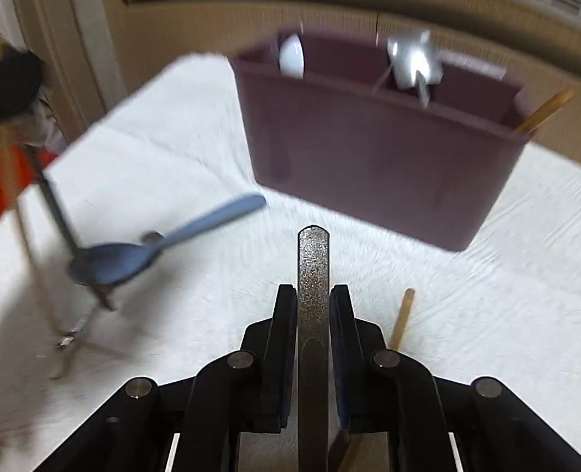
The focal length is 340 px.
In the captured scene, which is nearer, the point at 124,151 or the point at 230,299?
the point at 230,299

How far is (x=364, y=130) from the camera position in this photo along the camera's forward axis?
0.581ft

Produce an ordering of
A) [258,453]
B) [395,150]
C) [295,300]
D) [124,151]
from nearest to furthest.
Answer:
1. [295,300]
2. [258,453]
3. [395,150]
4. [124,151]

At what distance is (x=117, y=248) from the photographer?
0.220 metres

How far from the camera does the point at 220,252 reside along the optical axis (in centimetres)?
23.0

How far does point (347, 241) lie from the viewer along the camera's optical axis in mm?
228

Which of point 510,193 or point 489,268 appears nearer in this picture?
point 489,268

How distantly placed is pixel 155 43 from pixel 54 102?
0.271 metres

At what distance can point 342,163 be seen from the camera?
0.204 metres

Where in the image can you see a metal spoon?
(314, 273)

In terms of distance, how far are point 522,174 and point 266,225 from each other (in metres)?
0.239

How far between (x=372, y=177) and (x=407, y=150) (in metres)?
0.033

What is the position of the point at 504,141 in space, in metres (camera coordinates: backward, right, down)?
(-0.137, 0.106, -0.045)

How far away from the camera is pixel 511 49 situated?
0.234 m

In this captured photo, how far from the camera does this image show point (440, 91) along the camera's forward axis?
0.665 ft

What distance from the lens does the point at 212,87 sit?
1.203 ft

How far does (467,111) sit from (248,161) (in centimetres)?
18.2

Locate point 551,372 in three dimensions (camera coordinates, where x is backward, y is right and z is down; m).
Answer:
(-0.153, 0.164, 0.093)
